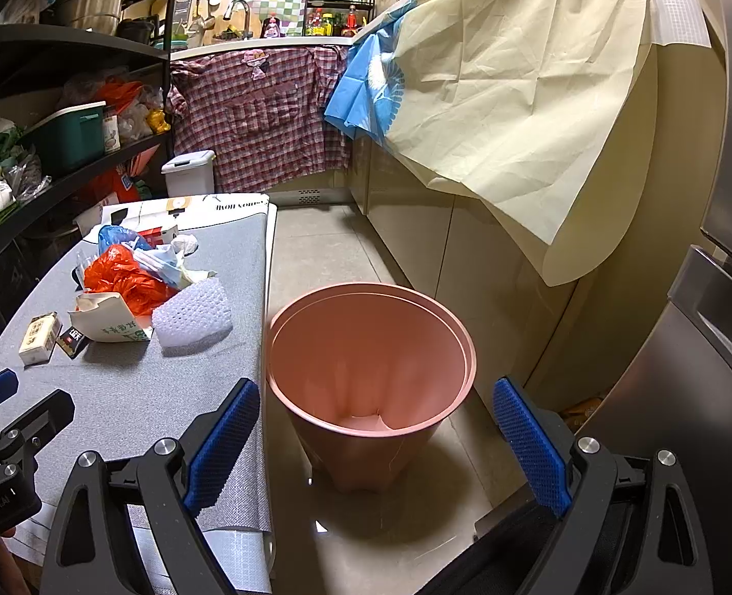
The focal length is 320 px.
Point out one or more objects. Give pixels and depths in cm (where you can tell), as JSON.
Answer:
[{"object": "steel fridge", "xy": [724, 347]}, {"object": "pink bin", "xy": [371, 352], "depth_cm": 50.3}]

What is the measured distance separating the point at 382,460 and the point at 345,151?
1260 millimetres

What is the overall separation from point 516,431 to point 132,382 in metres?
0.313

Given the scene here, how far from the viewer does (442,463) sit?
0.499 metres

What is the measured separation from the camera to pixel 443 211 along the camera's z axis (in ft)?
1.875

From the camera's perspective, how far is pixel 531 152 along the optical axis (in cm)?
20.8

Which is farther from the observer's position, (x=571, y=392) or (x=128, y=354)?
(x=571, y=392)

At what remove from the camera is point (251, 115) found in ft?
3.656

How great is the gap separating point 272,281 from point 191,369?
0.712 metres

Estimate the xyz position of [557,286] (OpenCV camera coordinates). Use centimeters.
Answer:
(21.5, -1.2, 30.8)

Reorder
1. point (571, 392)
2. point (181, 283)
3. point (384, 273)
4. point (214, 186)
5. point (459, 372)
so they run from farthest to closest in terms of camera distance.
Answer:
point (214, 186), point (384, 273), point (571, 392), point (459, 372), point (181, 283)

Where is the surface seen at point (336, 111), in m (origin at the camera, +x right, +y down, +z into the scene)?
(-0.103, -0.621, 0.919)

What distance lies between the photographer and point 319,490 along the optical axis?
17.67 inches

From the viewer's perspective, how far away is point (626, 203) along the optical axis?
0.177 m

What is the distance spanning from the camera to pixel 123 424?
197 mm

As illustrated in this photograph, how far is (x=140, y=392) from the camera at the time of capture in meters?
0.227

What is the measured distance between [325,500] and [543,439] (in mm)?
483

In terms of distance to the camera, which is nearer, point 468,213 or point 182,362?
point 182,362
